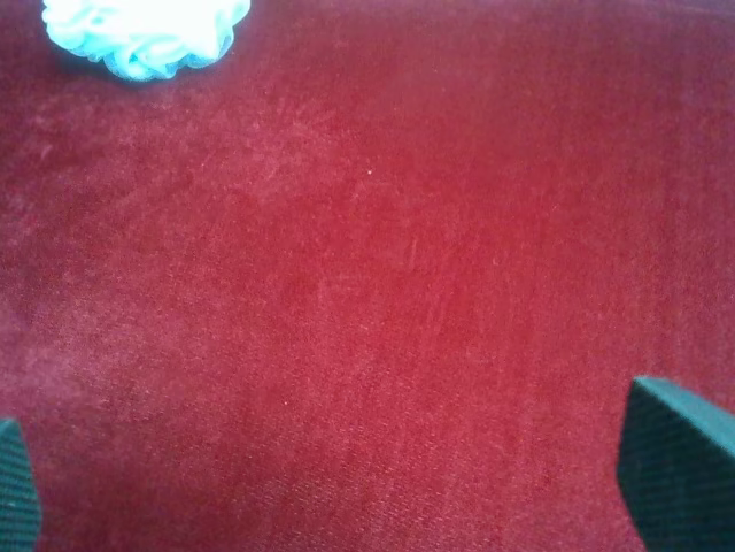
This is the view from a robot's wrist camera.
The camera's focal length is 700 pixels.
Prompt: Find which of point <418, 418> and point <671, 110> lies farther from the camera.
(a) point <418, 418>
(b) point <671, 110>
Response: (b)

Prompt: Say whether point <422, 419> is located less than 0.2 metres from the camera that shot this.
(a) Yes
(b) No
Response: (b)

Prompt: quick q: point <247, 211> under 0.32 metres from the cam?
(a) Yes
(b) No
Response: (b)

